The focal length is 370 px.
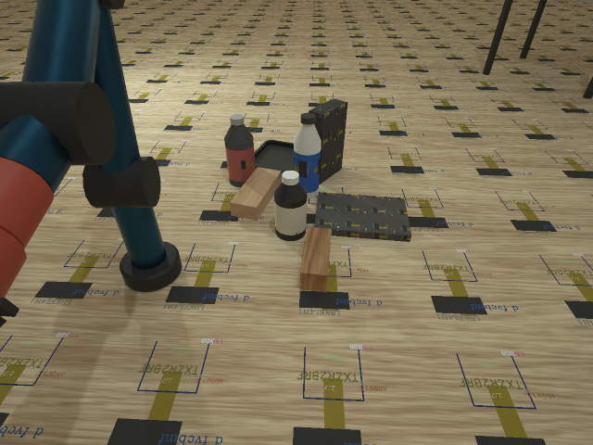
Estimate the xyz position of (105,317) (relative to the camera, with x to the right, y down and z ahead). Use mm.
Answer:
(-294, 146, 568)

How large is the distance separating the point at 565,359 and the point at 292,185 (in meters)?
0.482

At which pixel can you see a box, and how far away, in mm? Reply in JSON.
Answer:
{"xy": [331, 135], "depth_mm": 824}

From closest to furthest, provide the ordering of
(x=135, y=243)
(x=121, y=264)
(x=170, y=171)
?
(x=135, y=243) → (x=121, y=264) → (x=170, y=171)

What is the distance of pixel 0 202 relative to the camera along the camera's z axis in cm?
25.3

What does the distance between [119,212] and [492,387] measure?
56.3 centimetres

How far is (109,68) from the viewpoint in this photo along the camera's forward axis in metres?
0.445

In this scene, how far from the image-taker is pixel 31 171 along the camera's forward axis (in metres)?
0.276

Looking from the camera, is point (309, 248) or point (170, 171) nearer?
point (309, 248)

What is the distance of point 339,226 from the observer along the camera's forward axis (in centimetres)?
72.2

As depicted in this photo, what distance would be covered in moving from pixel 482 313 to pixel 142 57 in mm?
1787

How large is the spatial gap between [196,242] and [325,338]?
31.5cm

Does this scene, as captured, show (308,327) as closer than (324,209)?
Yes

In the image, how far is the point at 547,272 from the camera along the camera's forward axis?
65.1 centimetres

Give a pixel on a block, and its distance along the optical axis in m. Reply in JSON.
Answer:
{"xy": [316, 260], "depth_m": 0.614}

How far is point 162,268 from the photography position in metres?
0.603

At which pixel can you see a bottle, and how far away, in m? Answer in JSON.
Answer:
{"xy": [308, 155], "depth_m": 0.759}

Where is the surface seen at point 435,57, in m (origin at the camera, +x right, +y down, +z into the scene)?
(0.662, -0.786, 1.767)

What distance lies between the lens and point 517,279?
63.7cm

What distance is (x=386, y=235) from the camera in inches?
27.87
